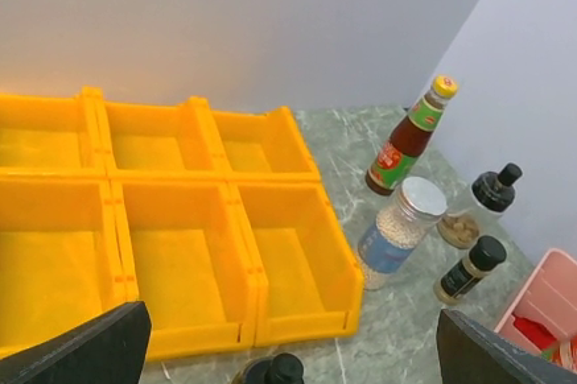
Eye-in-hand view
### Would the gripper still be short of the orange compartment tray at [304, 322] after advancing 45 cm in the direction it points? Answer yes or no.
no

